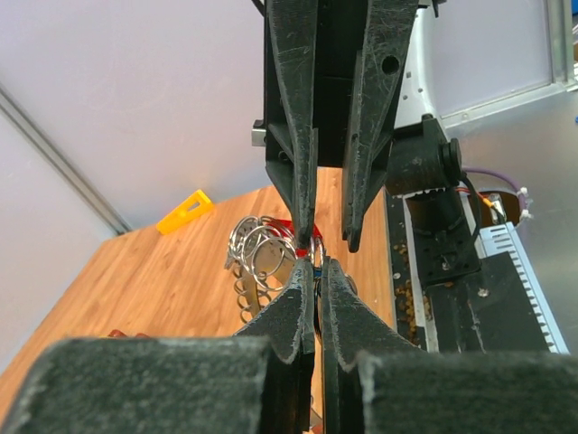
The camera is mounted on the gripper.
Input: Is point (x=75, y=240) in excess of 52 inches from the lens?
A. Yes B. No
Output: B. No
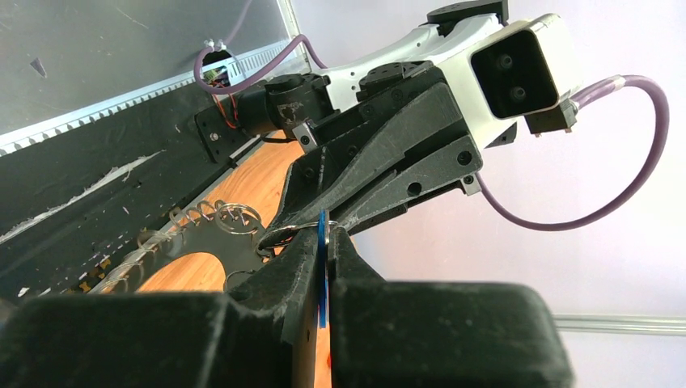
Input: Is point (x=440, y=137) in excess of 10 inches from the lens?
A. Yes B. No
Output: B. No
